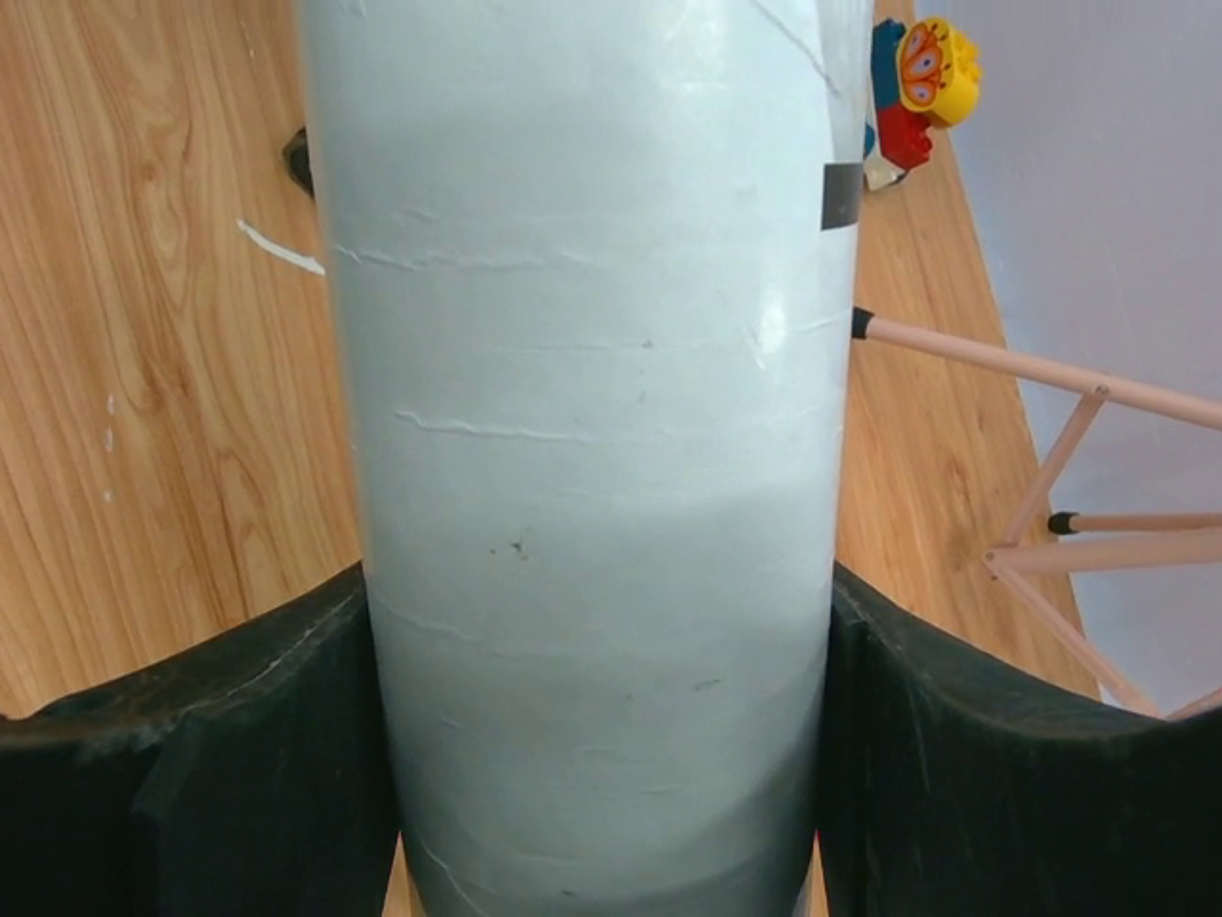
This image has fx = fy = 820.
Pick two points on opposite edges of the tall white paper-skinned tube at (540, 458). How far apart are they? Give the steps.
Actual size: about 5.1 cm
Opposite edges: (359, 458), (839, 458)
Apparent size = 839 - 359 = 480 px
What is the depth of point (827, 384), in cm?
8.5
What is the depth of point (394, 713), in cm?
9.8
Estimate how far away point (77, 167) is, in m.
0.243
